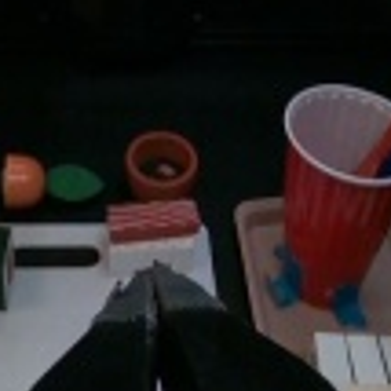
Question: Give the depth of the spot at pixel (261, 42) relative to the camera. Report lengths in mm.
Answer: approx. 828 millimeters

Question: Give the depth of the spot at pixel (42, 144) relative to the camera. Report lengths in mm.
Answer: approx. 651 millimeters

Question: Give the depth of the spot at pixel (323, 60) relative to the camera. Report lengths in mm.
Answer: approx. 843 millimeters

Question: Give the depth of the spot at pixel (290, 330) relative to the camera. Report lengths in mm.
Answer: approx. 499 millimeters

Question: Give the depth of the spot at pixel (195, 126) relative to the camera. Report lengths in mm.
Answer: approx. 702 millimeters

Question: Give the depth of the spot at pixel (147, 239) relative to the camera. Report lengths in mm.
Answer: approx. 516 millimeters

